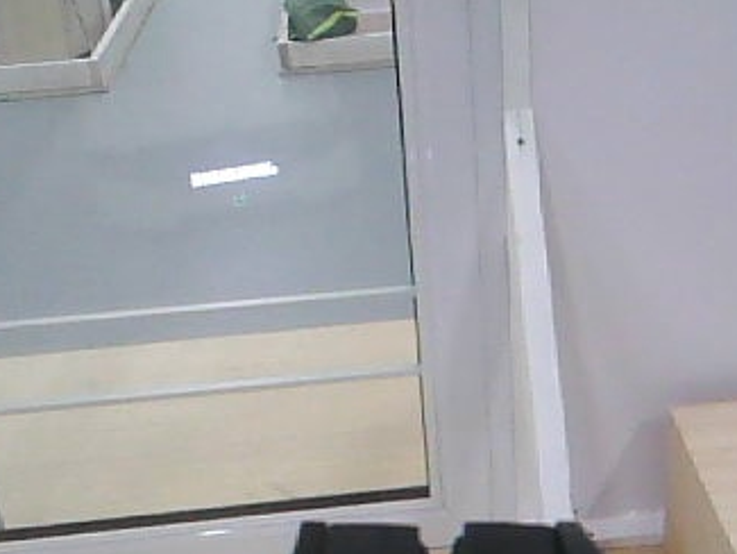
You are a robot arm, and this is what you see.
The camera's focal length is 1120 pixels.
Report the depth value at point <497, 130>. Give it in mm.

1195

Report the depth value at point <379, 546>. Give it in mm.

112

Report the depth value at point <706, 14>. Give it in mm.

1151

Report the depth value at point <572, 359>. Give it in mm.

1311

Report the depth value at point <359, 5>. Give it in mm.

1160

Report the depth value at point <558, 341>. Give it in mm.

1305

